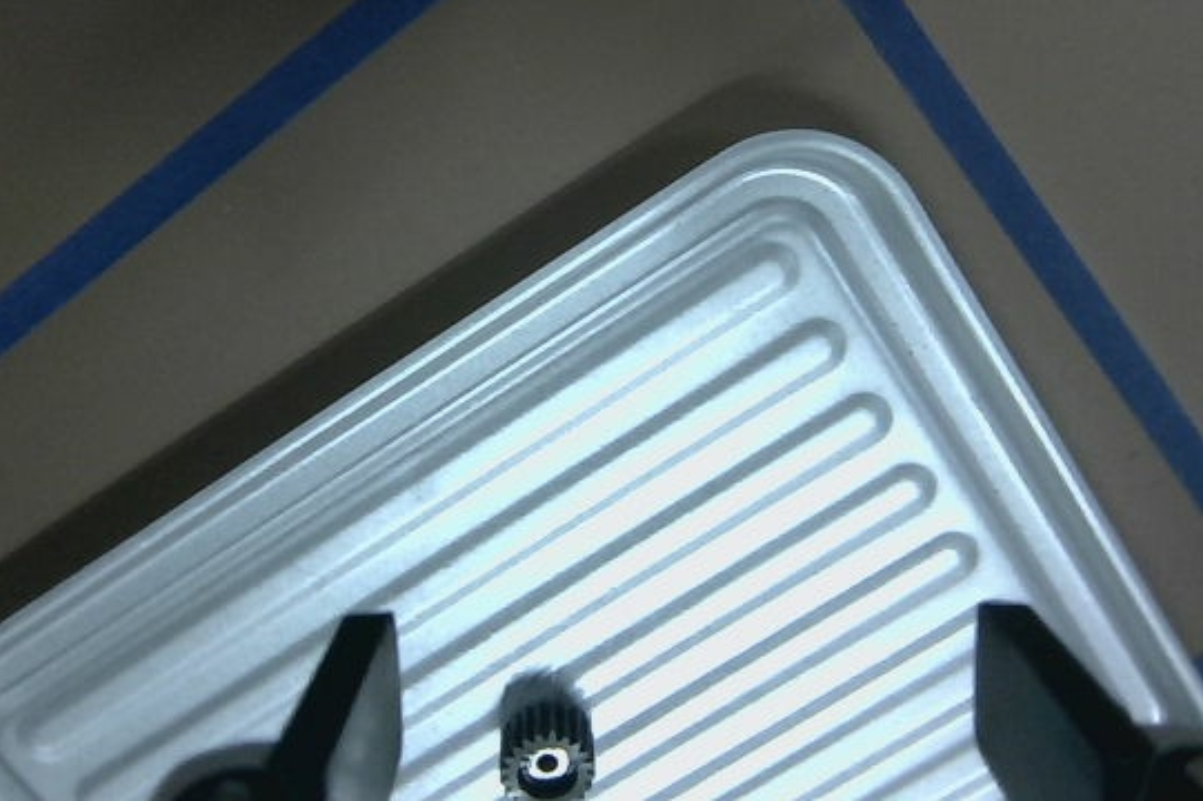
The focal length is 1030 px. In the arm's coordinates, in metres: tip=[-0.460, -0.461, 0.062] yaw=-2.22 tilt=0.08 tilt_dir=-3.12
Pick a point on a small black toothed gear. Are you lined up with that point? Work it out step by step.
Small black toothed gear: pixel (548, 746)
Going straight down, the gripper lands at: (645, 486)
Error right in the picture ~ -0.023 m
Error up in the picture ~ -0.057 m
Picture right, in the arm's axes = (cos(yaw), sin(yaw)) = (cos(-2.22), sin(-2.22)) = (-0.605, -0.797)
Picture up, in the arm's axes = (-sin(yaw), cos(yaw)) = (0.797, -0.605)
Move = error right * picture right + error up * picture up = -0.023 * (-0.605, -0.797) + (-0.057) * (0.797, -0.605) = (-0.032, 0.053) m
New position = tip + move = (-0.460, -0.461) + (-0.032, 0.053) = (-0.492, -0.408) m
Distance to move = sqrt((-0.032)**2 + 0.053**2) = 0.062 m
Lined up (within 0.02 m)? 0.062 >= 0.02, so no
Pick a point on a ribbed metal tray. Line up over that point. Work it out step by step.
Ribbed metal tray: pixel (721, 472)
Going straight down, the gripper lands at: (645, 486)
Error right in the picture ~ 0.017 m
Error up in the picture ~ 0.003 m
Picture right, in the arm's axes = (cos(yaw), sin(yaw)) = (cos(-2.22), sin(-2.22)) = (-0.605, -0.797)
Picture up, in the arm's axes = (-sin(yaw), cos(yaw)) = (0.797, -0.605)
Move = error right * picture right + error up * picture up = 0.017 * (-0.605, -0.797) + 0.003 * (0.797, -0.605) = (-0.008, -0.015) m
New position = tip + move = (-0.460, -0.461) + (-0.008, -0.015) = (-0.468, -0.476) m
Distance to move = sqrt((-0.008)**2 + (-0.015)**2) = 0.017 m
Lined up before moving (within 0.02 m)? 0.017 < 0.02, so yes
